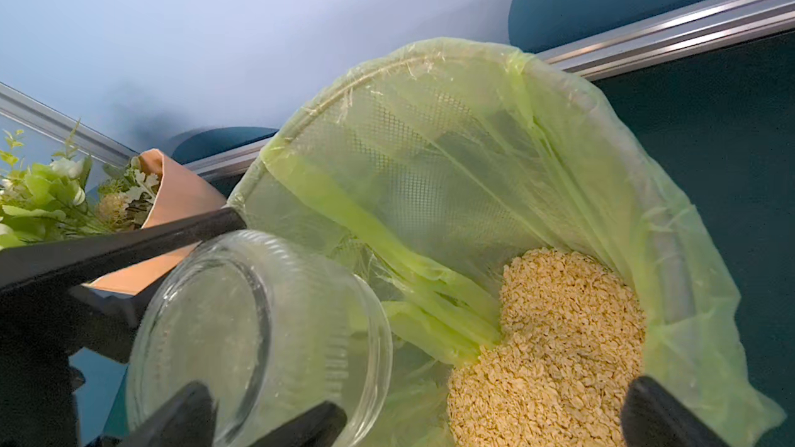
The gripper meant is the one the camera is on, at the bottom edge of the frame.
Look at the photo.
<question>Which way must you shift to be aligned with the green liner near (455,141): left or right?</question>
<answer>Right, I think.</answer>
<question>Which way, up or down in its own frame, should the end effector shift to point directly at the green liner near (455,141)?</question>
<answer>Go down.</answer>
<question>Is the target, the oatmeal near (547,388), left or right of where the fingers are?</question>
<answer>That's right.</answer>
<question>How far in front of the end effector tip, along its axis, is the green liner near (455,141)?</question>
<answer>19.8cm from the fingertips.</answer>
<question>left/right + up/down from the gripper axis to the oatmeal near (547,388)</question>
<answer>Shift 11.5cm right and 22.4cm down.</answer>
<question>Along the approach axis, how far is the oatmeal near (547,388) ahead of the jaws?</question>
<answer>17.6cm forward.</answer>
